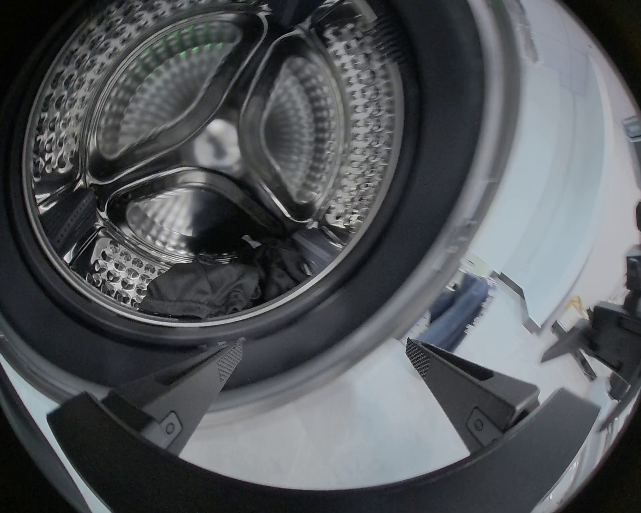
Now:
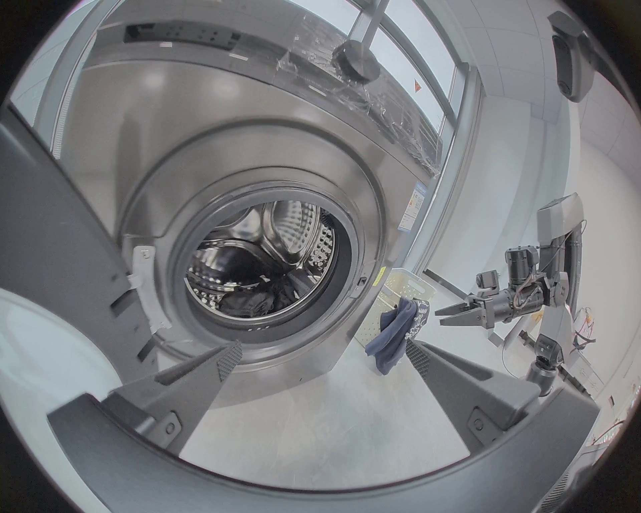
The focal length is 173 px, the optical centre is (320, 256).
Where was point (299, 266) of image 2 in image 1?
[313, 224]
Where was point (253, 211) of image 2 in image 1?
[227, 120]
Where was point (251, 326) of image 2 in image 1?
[204, 341]
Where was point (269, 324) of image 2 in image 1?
[243, 336]
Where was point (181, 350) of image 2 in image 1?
out of view
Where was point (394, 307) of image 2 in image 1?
[453, 287]
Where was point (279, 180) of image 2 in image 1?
out of view
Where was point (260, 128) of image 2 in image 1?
out of view
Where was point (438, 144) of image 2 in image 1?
out of view
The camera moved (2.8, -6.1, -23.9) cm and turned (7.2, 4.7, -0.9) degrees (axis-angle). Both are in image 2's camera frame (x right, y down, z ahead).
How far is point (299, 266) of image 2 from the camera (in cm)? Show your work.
Match in image 1: (313, 224)
Lens distortion: small
With the camera's turn undone = (313, 224) rotated by (-7.2, -4.7, 0.9) degrees = (299, 246)
Shift in y = 246 - 266 = -20 px
Pixels from centre = 246 - 256 = -10 px
Depth = (focal length * move down - pixels from centre * move ahead) / shift = (173 * (-6.1) - (-10) * (-23.9)) / (-20) = (-1055.3 - 239) / (-20) = -1294.3 / (-20) = 64.7 cm
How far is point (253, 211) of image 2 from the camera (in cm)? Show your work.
Match in image 1: (227, 120)
Lens distortion: too large to triangulate
Estimated depth: about 45.5 cm
